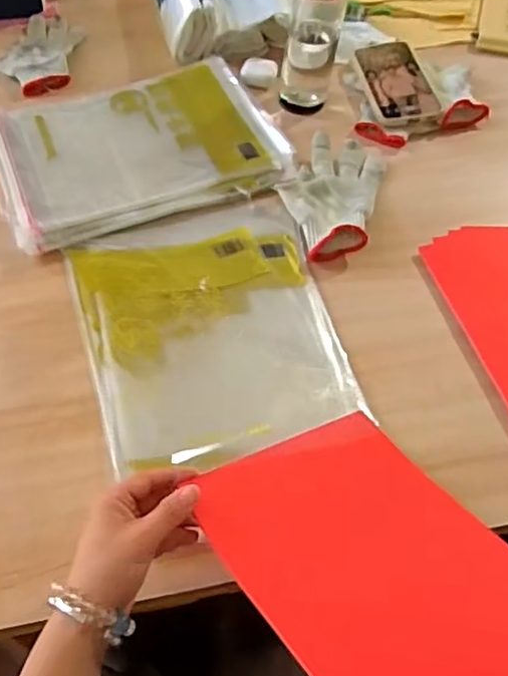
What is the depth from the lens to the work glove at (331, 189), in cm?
69.8
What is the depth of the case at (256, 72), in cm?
85.3
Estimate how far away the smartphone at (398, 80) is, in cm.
81.7
